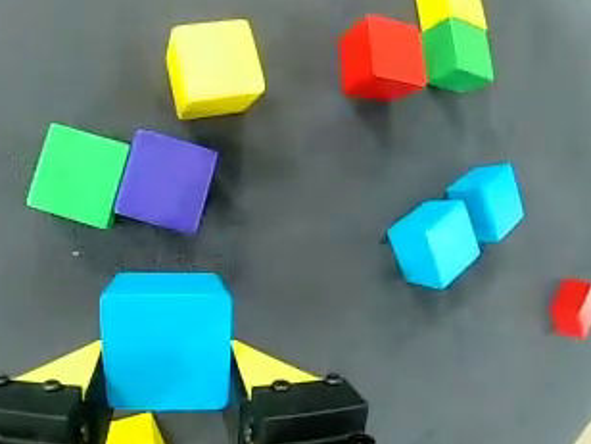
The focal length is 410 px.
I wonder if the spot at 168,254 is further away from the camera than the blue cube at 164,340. Yes
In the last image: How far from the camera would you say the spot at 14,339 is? 136 mm
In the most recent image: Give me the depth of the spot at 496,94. 235 mm
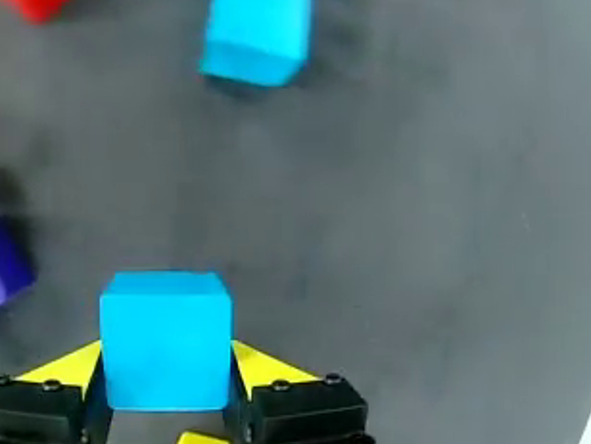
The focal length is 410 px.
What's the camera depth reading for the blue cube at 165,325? 84 mm
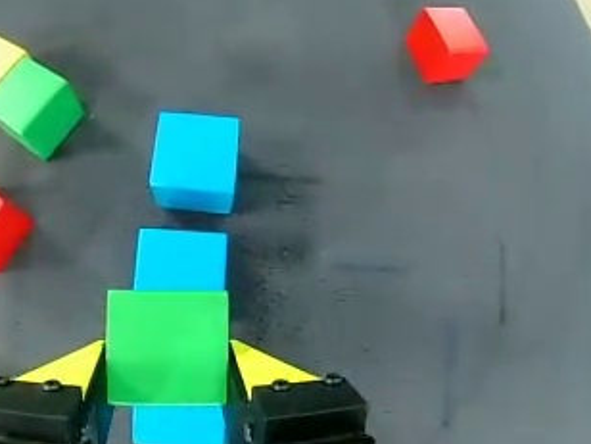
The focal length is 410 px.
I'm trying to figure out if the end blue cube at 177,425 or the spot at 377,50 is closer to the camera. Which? The end blue cube at 177,425
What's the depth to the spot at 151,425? 113 mm
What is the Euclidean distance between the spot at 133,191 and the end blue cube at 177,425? 97 mm
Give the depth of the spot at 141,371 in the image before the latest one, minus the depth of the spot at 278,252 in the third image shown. -83 mm
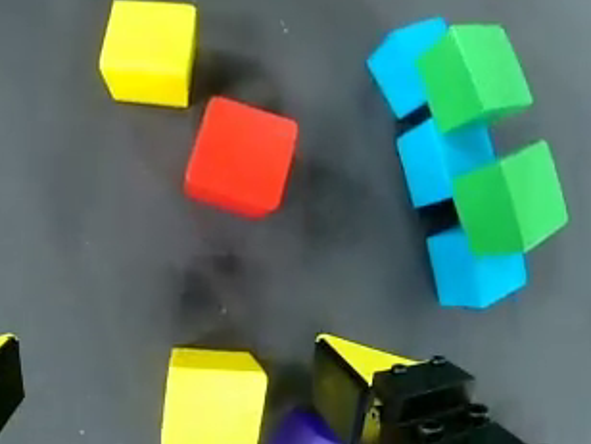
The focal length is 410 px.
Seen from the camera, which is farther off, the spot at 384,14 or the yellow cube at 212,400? The spot at 384,14
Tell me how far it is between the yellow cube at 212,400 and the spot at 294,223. 73 mm
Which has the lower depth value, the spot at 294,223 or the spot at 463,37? The spot at 463,37
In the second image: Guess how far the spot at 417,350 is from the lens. 173 mm
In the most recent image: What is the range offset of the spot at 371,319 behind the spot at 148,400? 26 mm
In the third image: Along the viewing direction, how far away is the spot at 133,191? 161 mm
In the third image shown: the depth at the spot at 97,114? 166 mm
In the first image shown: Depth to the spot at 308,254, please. 184 mm
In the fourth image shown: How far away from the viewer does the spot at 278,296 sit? 153 mm
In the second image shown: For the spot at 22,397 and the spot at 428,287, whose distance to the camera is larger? The spot at 428,287
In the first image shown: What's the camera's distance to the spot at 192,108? 143 mm
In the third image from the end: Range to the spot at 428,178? 173 mm
